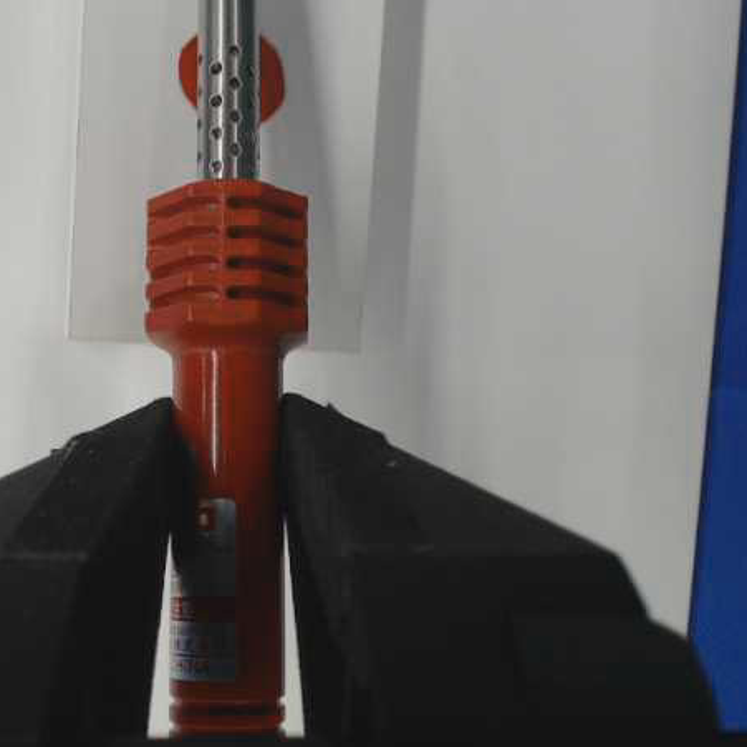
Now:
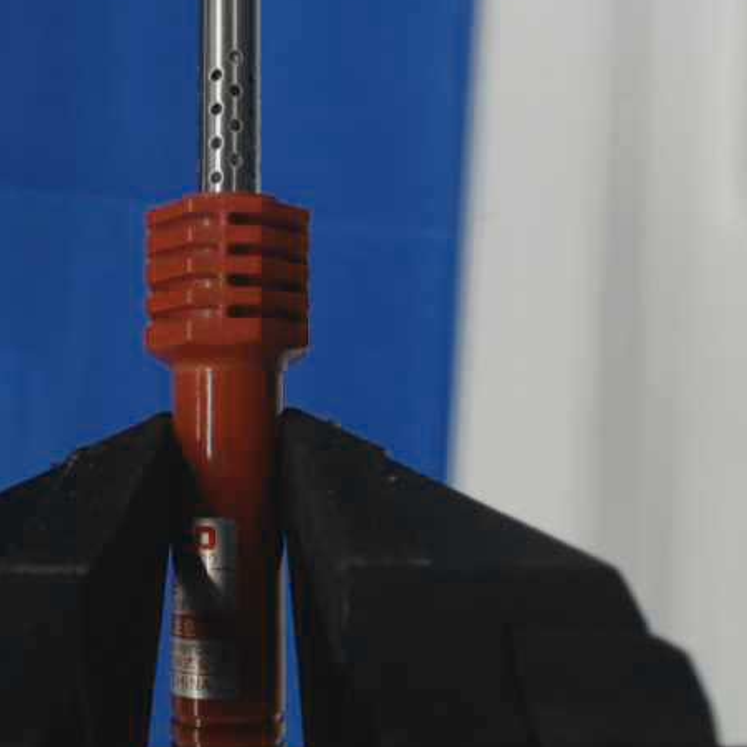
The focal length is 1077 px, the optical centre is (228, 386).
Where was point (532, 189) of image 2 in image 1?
out of view
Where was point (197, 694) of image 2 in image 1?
moved
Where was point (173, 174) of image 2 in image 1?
out of view
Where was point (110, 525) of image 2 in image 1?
on the gripper
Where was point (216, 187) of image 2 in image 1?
moved
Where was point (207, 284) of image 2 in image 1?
moved
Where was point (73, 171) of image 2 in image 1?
out of view
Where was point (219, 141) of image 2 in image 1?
moved
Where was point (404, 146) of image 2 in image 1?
out of view
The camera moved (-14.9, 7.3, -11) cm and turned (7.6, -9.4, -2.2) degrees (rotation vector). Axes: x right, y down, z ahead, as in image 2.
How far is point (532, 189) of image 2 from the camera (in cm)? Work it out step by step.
Match in image 1: out of view, so can't triangulate
Depth by eye ~ 32.5 cm
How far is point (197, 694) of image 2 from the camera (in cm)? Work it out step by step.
Match in image 1: it moved, so can't triangulate
Depth by eye ~ 14.7 cm
